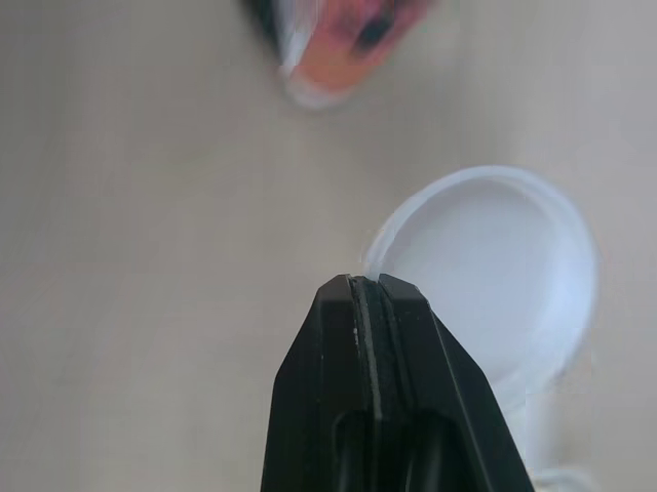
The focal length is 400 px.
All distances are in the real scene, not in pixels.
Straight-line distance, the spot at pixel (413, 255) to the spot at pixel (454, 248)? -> 0.015 m
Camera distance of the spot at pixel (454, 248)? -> 0.121 m
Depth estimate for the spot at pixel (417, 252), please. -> 0.115 m
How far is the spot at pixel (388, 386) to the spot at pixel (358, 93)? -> 0.194 m
